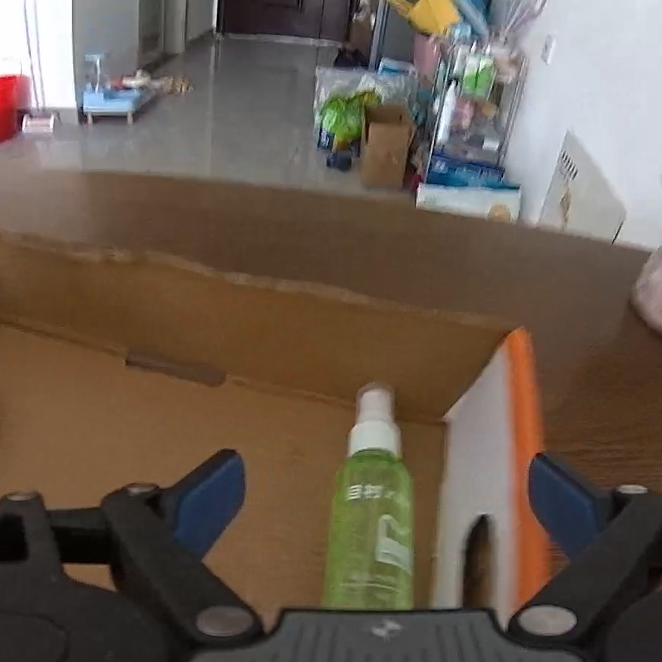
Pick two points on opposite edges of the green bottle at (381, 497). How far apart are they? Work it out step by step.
Real size ≈ 3.1 cm
Opposite edges: (333, 497), (411, 497)
Size in the image = 411 - 333 = 78 px
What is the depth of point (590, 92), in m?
1.16
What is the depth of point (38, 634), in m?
0.04
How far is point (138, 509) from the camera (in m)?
0.08
